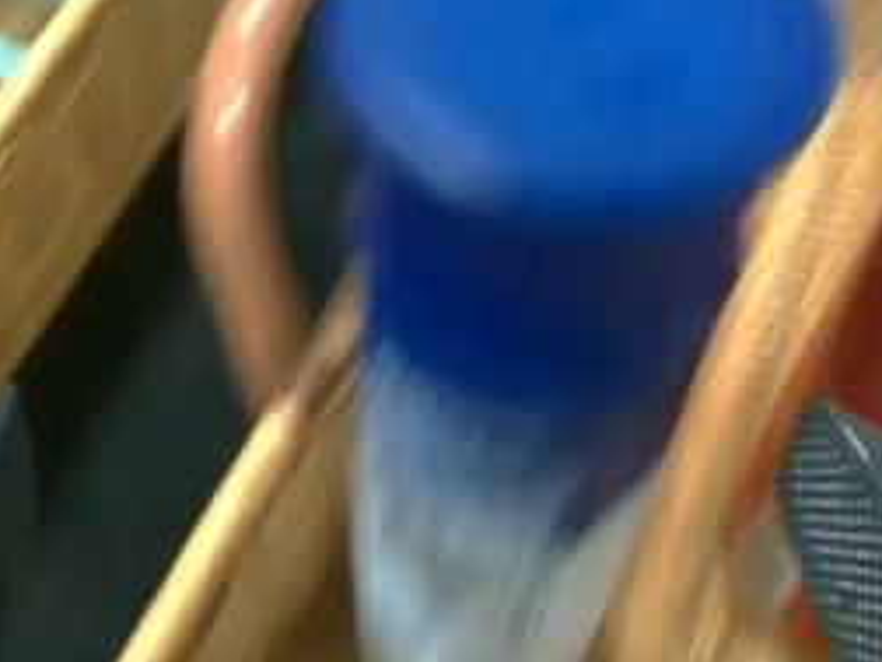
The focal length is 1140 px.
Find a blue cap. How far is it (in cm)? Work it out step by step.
Location: (579, 47)
Opposite edges: (327, 4), (832, 83)
Size in the image = √((832 - 327)² + (83 - 4)²) = 511 px
True size ≈ 5.1 cm
Distance from the camera = focal length × true size / size in the image = 1140 × 5.1 / 511 = 11.4 cm
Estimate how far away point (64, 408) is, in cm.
30.4
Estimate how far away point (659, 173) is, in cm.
10.7
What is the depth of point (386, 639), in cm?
22.3
